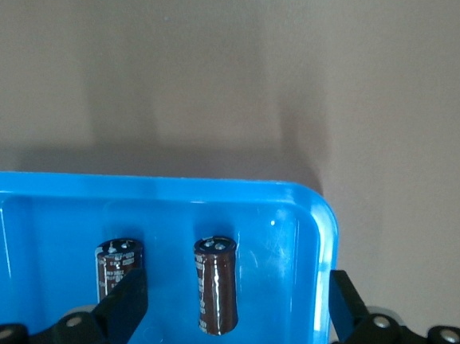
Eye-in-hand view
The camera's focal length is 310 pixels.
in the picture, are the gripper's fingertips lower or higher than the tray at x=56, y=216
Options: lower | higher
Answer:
lower
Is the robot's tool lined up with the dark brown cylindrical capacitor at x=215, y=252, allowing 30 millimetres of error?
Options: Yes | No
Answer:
Yes
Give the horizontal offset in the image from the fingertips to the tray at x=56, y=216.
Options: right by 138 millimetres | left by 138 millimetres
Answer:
left by 138 millimetres
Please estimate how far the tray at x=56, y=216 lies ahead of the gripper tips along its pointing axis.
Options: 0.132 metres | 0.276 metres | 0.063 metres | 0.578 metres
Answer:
0.063 metres
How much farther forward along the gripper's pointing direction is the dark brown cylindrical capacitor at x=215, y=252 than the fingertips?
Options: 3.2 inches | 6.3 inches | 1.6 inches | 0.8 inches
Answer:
1.6 inches
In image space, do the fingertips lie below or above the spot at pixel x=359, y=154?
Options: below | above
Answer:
below
